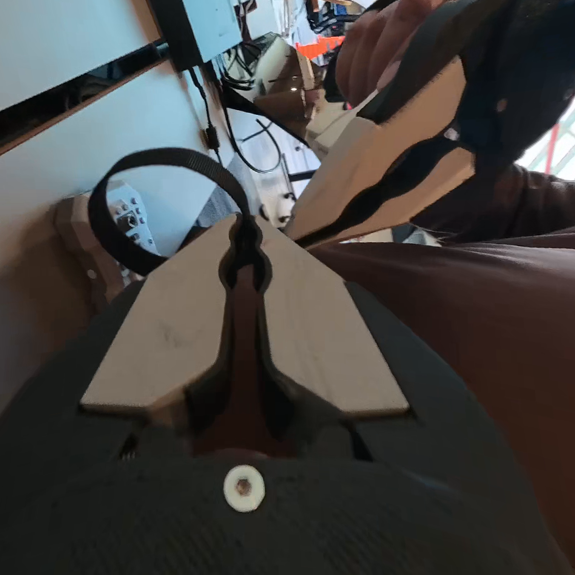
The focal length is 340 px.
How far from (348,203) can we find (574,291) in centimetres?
16.2

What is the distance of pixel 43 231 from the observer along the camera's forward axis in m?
0.203

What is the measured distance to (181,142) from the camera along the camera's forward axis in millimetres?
365

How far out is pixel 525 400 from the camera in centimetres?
19.4

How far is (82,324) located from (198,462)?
222 mm

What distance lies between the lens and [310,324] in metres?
0.085

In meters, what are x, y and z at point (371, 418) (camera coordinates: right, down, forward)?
(0.014, 0.023, 0.069)

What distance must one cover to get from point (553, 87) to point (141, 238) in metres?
0.250

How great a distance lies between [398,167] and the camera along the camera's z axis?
0.170m

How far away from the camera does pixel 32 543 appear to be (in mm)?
45

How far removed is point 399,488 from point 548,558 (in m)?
0.020

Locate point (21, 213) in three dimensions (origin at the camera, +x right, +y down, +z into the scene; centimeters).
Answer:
(-16.6, -4.7, 18.9)

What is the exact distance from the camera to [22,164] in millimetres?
188

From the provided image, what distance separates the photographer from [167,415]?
0.066 meters

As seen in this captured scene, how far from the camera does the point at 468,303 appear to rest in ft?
0.776

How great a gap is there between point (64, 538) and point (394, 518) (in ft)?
0.145

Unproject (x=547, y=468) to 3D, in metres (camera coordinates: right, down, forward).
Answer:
(0.111, 0.077, 0.177)
